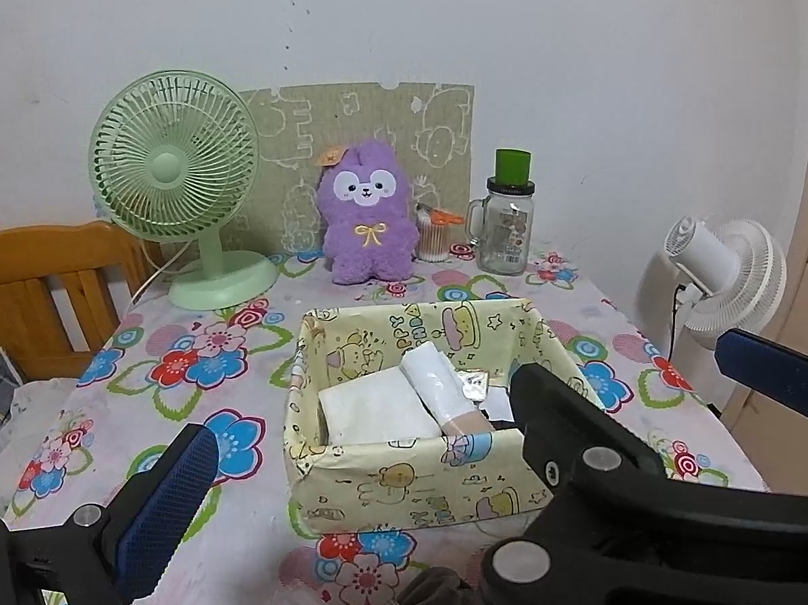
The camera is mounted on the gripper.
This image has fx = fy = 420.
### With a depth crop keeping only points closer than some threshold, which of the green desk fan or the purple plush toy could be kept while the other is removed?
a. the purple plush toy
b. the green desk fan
b

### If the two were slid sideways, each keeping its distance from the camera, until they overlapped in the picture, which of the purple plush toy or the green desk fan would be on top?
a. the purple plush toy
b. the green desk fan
b

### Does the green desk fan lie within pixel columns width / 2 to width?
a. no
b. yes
a

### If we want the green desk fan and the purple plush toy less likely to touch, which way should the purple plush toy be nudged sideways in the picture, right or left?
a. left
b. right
b

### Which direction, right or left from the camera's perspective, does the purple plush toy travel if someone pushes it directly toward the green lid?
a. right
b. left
a

